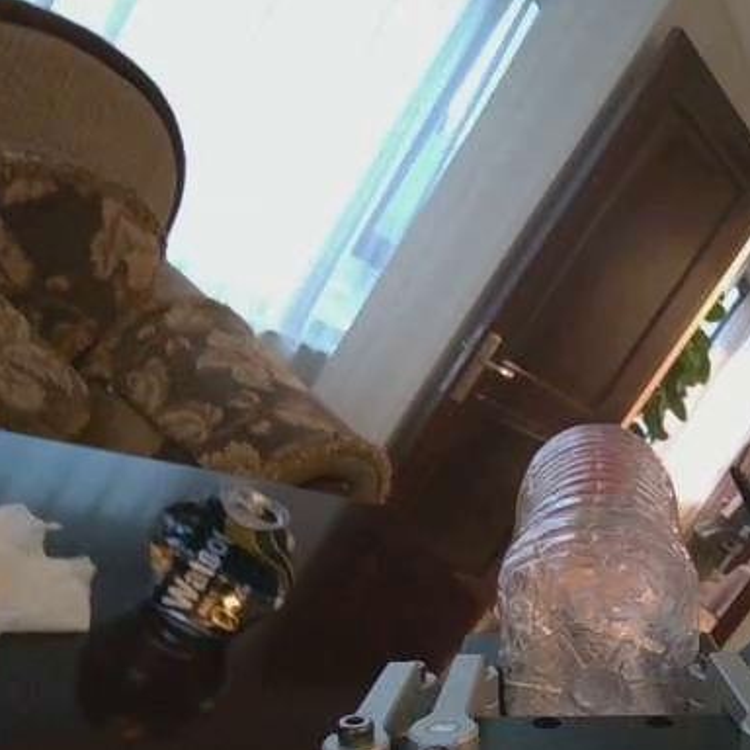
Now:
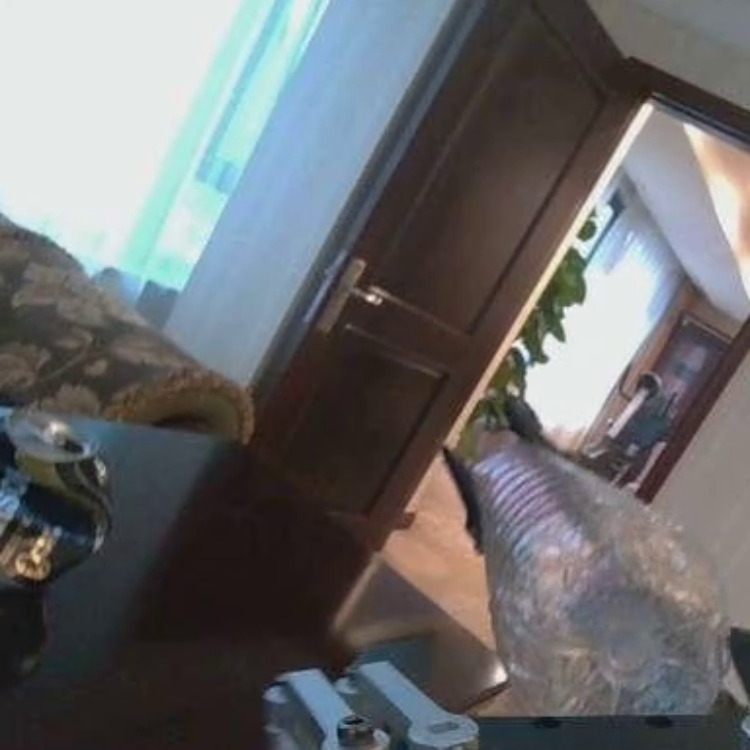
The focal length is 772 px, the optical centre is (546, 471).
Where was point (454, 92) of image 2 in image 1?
[597, 183]
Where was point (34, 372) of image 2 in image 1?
[207, 427]
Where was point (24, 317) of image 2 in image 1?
[204, 378]
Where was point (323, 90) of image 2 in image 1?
[475, 179]
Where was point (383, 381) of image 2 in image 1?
[508, 450]
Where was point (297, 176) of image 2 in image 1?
[445, 256]
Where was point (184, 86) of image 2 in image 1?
[351, 173]
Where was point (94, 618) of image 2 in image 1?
[267, 669]
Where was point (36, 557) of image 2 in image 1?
[228, 611]
